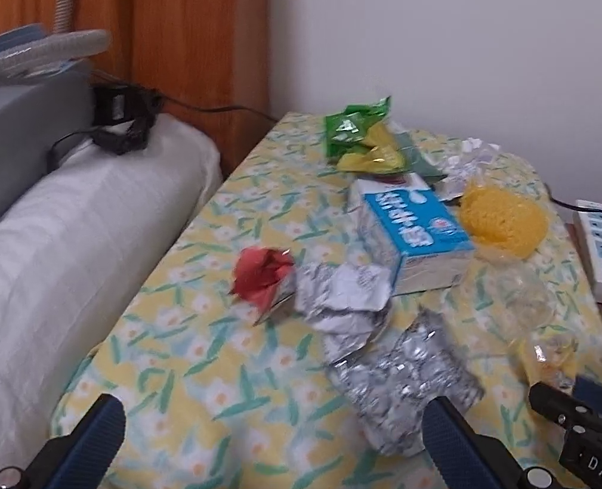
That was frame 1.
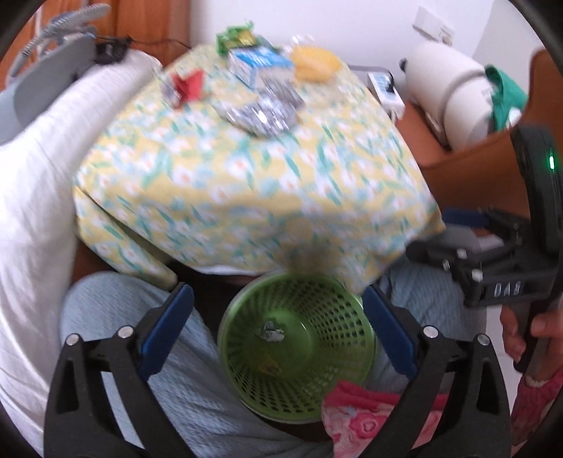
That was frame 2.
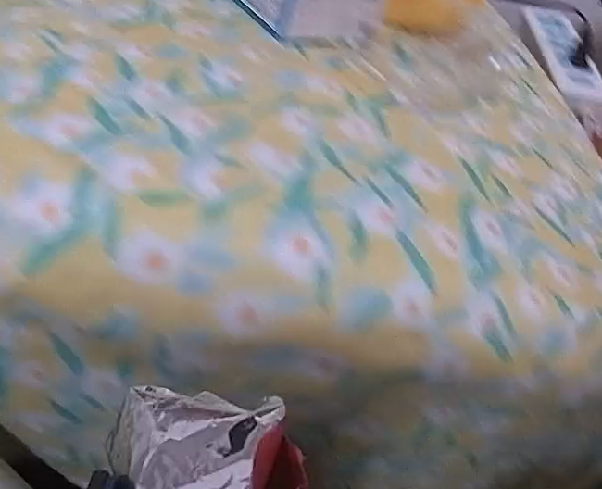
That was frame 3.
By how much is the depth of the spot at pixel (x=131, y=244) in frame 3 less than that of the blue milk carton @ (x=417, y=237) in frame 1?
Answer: 7.1cm.
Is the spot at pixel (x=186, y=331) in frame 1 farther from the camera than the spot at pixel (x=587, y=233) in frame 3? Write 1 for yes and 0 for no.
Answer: 0
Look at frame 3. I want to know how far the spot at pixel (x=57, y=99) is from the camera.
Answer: Around 21.5cm.
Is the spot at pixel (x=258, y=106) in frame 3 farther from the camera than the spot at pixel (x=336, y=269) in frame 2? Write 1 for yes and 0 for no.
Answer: 0
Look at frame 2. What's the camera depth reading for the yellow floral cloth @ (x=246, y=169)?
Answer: Around 17.5cm.
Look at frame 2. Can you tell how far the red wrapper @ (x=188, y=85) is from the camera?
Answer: Around 20.0cm.
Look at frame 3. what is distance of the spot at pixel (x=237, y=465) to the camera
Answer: Around 9.6cm.
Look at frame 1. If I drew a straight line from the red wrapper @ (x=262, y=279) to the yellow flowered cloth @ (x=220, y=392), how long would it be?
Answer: Around 7.3cm.
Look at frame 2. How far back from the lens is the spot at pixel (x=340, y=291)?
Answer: Around 37.0cm.
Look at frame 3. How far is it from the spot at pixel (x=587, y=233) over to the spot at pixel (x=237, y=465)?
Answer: Around 23.9cm.
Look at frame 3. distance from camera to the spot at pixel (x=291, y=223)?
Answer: Around 20.0cm.
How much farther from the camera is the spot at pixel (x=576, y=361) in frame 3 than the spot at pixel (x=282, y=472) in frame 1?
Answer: 6.0cm.
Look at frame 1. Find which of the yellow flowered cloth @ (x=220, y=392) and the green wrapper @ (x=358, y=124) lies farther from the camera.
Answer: The green wrapper.
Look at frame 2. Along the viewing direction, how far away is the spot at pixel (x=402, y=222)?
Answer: Around 21.1cm.
